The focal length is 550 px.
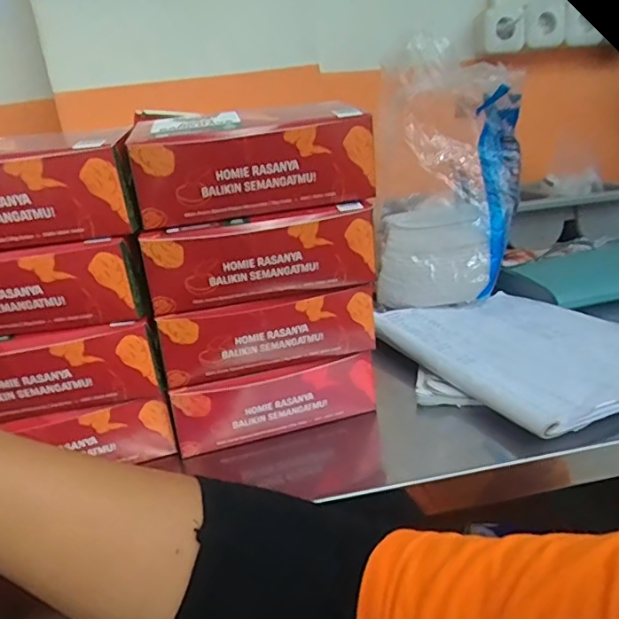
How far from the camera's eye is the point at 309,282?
0.419 m

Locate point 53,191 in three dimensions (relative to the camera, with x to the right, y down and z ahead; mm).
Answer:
(-165, -77, 356)

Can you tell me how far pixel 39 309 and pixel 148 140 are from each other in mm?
140

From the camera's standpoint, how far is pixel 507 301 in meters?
0.679

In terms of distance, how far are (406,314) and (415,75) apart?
312mm

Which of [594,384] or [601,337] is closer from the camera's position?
[594,384]

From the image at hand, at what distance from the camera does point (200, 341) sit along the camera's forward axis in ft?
1.376

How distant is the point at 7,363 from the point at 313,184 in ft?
0.820

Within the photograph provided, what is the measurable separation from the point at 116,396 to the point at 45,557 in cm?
15.0

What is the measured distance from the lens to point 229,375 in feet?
1.427

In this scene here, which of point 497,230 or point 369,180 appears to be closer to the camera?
point 369,180

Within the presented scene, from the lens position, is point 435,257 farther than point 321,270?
Yes

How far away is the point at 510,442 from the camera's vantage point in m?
0.421

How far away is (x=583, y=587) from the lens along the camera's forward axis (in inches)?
9.77

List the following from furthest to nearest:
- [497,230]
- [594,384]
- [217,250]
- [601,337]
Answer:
[497,230], [601,337], [594,384], [217,250]

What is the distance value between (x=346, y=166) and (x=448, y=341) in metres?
0.254

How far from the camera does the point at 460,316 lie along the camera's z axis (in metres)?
0.640

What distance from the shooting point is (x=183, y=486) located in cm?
32.4

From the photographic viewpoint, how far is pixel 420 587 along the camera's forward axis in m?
0.283

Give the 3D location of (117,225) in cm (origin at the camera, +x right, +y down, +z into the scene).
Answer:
(-13.2, -5.7, 37.8)

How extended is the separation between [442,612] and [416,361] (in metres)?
0.296

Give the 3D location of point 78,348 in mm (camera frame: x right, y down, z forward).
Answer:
(-164, 27, 392)

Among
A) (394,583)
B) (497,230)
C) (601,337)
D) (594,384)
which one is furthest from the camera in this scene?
(497,230)
